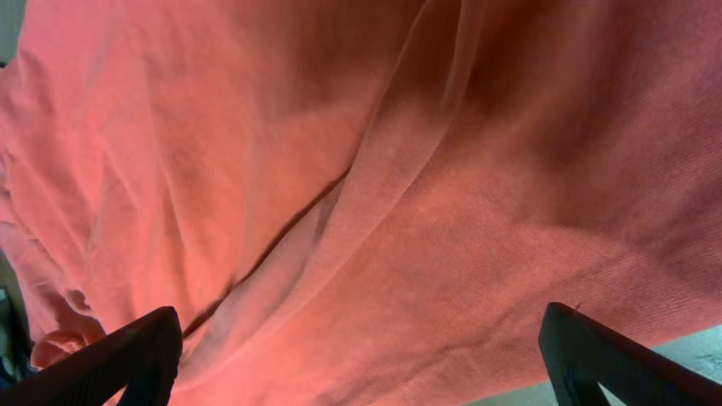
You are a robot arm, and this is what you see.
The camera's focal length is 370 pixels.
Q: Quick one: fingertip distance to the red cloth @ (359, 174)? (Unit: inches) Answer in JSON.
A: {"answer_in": 2.5}
